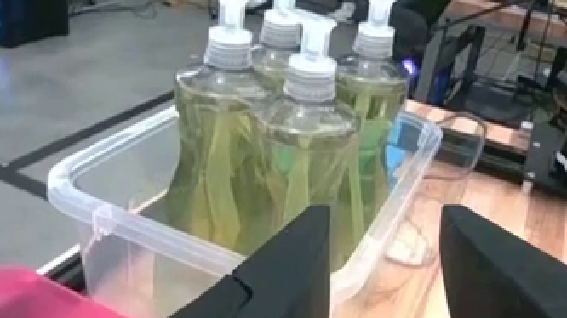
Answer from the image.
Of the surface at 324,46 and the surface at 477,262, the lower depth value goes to the surface at 477,262.
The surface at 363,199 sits 379mm from the camera.
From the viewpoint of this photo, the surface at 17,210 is 2042mm away.
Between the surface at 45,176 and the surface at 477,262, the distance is 2360mm.
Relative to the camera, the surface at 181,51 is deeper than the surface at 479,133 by 2941mm.
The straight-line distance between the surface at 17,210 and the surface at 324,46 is 1996mm.
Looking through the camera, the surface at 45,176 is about 2244mm away.
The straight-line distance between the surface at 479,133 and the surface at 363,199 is 517mm.
